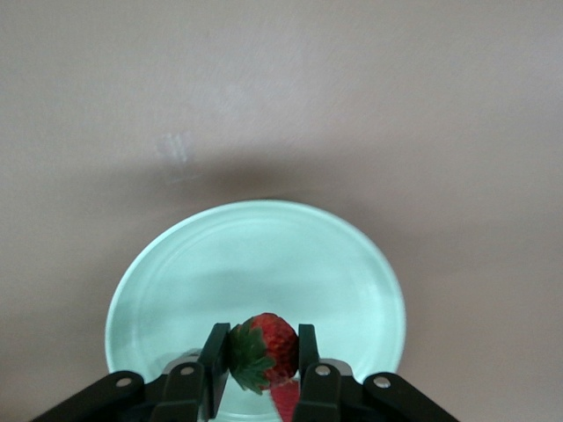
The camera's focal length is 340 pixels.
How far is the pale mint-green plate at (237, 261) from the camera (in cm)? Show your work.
True size ≈ 18.1 cm
Edges: (116, 291), (400, 291)
Size in the image = 400 − 116 = 284 px
Distance = focal length × true size ÷ size in the image = 340 × 18.1 ÷ 284 = 21.7 cm
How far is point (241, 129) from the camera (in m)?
0.217
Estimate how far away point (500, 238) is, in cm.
25.6
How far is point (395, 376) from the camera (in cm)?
11.1
